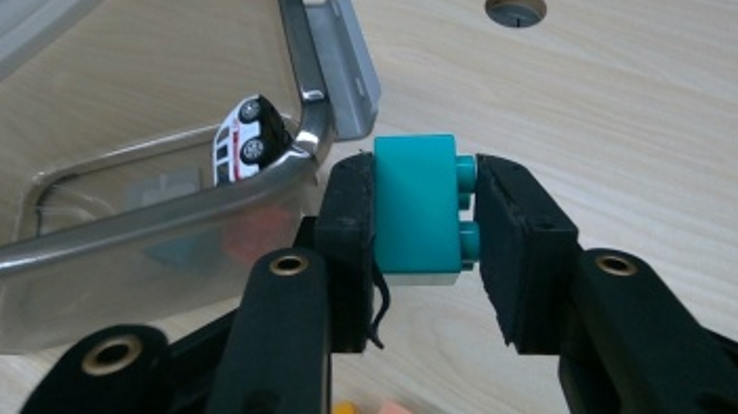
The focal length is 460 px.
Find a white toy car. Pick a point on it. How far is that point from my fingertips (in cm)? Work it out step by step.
Where the fingertips would meet: pixel (422, 188), depth ~ 11.2 cm
White toy car: pixel (251, 141), depth ~ 26.1 cm
Ahead = object depth - fingertip depth = 26.1 - 11.2 = 14.9 cm
Right of the fingertips ~ -8.6 cm
Down from the fingertips ~ -1.8 cm
Straight-line distance = sqrt(ahead**2 + right**2 + down**2) = sqrt(14.9**2 + (-8.6)**2 + (-1.8)**2) = 17.3 cm
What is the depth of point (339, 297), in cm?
7.3
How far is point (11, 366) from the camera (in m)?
0.250
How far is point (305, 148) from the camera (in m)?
0.156
